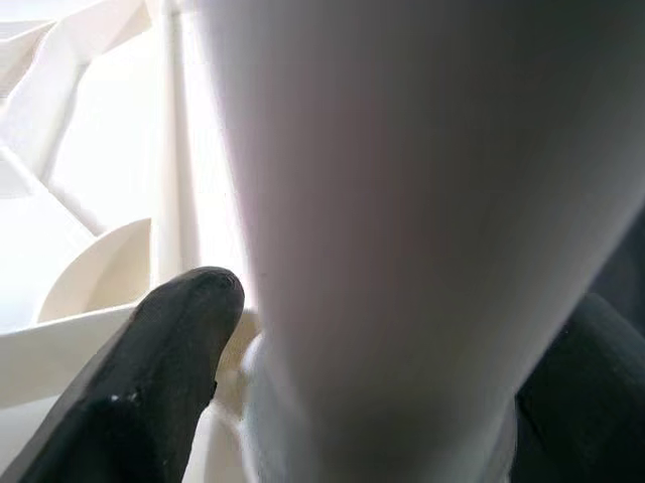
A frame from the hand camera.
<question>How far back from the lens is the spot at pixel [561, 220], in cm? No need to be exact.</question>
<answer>7 centimetres</answer>
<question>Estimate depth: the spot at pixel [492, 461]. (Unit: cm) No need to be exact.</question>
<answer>7 centimetres</answer>
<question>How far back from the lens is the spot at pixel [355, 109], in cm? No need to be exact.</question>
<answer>6 centimetres</answer>
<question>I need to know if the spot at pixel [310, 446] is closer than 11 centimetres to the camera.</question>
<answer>yep</answer>
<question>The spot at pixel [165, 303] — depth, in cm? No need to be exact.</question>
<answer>7 centimetres</answer>
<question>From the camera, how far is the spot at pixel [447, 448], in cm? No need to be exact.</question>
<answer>6 centimetres</answer>
